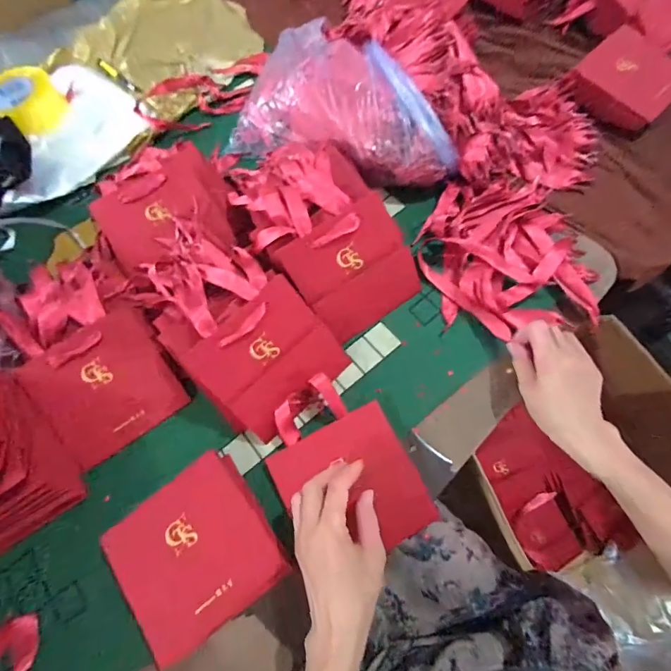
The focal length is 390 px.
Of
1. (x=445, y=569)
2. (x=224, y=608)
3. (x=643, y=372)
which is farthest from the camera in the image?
(x=643, y=372)

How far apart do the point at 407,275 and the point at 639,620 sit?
0.809 m

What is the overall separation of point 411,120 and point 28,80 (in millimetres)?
638

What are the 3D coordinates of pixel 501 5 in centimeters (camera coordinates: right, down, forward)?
(29.9, -59.3, 70.9)

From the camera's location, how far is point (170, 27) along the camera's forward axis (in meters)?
0.749

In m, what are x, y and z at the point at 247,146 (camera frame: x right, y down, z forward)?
(-0.139, -0.296, 0.619)

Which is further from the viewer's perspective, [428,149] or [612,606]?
[612,606]

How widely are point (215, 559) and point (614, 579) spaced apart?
31.94 inches

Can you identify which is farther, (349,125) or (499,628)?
(349,125)

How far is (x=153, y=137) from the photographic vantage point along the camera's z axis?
63.9 centimetres

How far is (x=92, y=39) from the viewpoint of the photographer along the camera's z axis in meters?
0.733

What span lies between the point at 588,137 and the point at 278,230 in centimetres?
46.6

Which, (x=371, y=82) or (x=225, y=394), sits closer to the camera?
(x=225, y=394)

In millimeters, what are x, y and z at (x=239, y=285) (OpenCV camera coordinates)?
(-104, -55, 428)

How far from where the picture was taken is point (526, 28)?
70.5 centimetres

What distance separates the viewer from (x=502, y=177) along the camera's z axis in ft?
1.822

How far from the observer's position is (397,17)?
1.847 feet

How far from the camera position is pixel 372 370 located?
480 millimetres

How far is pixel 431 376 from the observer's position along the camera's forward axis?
0.473m

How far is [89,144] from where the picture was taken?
25.00 inches

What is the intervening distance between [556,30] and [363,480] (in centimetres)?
83.0

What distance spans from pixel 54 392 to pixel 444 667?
0.512 metres

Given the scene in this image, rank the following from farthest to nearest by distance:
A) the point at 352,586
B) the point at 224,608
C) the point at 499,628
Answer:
the point at 499,628 → the point at 224,608 → the point at 352,586
